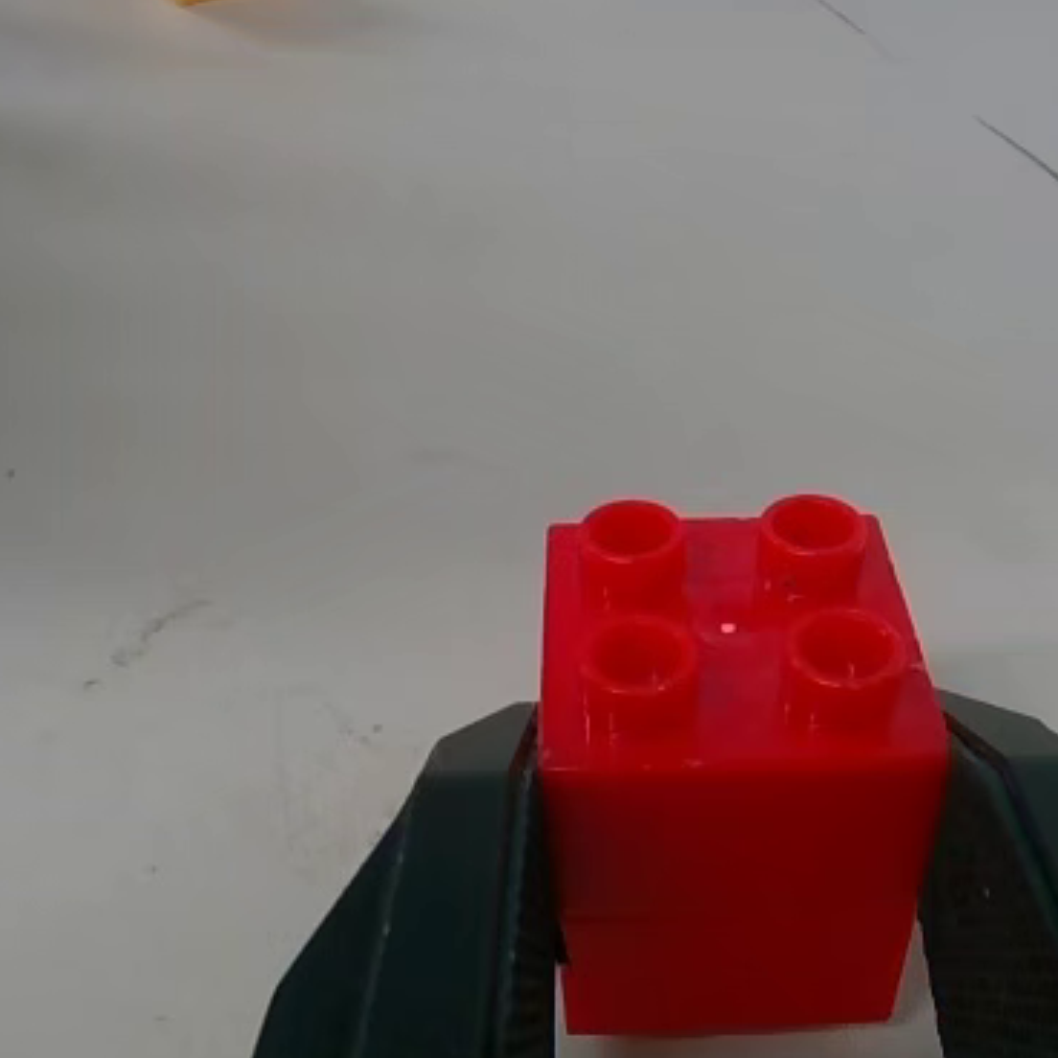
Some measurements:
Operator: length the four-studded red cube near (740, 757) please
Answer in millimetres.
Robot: ~43 mm
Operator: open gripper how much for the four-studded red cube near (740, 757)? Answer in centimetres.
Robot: ~2.7 cm
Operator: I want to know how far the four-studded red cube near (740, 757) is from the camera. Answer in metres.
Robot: ~0.078 m
